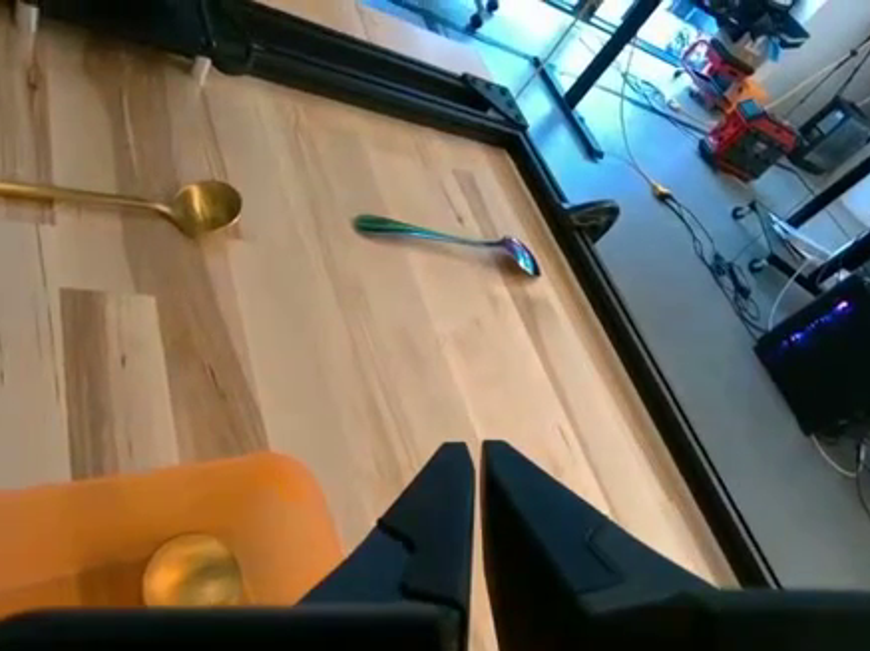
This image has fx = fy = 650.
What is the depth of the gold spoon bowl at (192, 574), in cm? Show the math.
Real span ≈ 3.7 cm
Opposite edges: (146, 570), (239, 570)
Span in pixels = 239 - 146 = 93 px
Distance = focal length * real span / span in pixels = 650 * 3.7 / 93 = 25.9 cm
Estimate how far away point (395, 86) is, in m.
0.57
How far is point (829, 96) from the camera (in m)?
4.75
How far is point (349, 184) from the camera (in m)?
0.47
